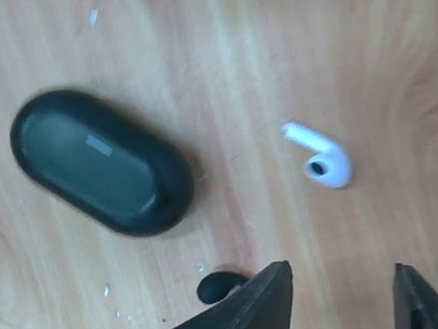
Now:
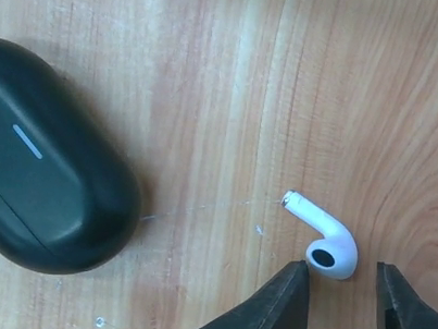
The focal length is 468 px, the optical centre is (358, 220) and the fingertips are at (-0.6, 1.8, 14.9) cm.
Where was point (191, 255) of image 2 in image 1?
[244, 194]
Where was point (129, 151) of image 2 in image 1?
[170, 136]
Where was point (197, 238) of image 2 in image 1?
[242, 179]
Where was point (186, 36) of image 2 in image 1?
[174, 34]
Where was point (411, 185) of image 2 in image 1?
[386, 73]
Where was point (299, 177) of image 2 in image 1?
[296, 104]
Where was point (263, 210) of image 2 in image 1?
[281, 140]
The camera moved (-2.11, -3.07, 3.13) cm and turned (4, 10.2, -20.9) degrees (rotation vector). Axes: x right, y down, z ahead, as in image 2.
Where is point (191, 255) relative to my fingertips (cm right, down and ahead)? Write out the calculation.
Match in image 1: (244, 194)
Lens distortion: small
Without the rotation = (244, 194) rotated by (-4, -10.2, 20.9) degrees = (166, 169)
Parallax in y = 169 - 255 = -86 px
Pixels from centre = 169 - 220 = -51 px
Depth = (focal length * move down - pixels from centre * move ahead) / parallax = (468 * (-3.07) - (-51) * 3.13) / (-86) = (-1436.76 - (-159.63)) / (-86) = -1277.13 / (-86) = 14.9 cm
Right of the camera = (x - centre x) * depth / focal length = (191 - 358) * 14.9 / 468 = -5.3 cm
Down from the camera = (y - centre y) * depth / focal length = (255 - 220) * 14.9 / 468 = 1.1 cm
From the fingertips = (right, down, depth) - fingertips = (-5.3, 1.1, 14.9) - (-0.6, 1.8, 14.9) = (-4.7, -0.7, 0.0) cm
Would the fingertips close on that exact spot? maybe
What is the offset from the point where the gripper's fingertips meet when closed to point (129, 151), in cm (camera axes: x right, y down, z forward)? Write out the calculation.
Match in image 1: (170, 136)
Lens distortion: small
Without the rotation = (170, 136) rotated by (-4, -10.2, 20.9) degrees = (112, 82)
Parallax in y = 82 - 151 = -69 px
Pixels from centre = 82 - 220 = -138 px
Depth = (focal length * move down - pixels from centre * move ahead) / parallax = (468 * (-3.07) - (-138) * 3.13) / (-69) = (-1436.76 - (-431.94)) / (-69) = -1004.82 / (-69) = 14.6 cm
Right of the camera = (x - centre x) * depth / focal length = (129 - 358) * 14.6 / 468 = -7.1 cm
Down from the camera = (y - centre y) * depth / focal length = (151 - 220) * 14.6 / 468 = -2.2 cm
From the fingertips = (right, down, depth) - fingertips = (-7.1, -2.2, 14.6) - (-0.6, 1.8, 14.9) = (-6.5, -4.0, -0.3) cm
Would the fingertips close on that exact spot? no
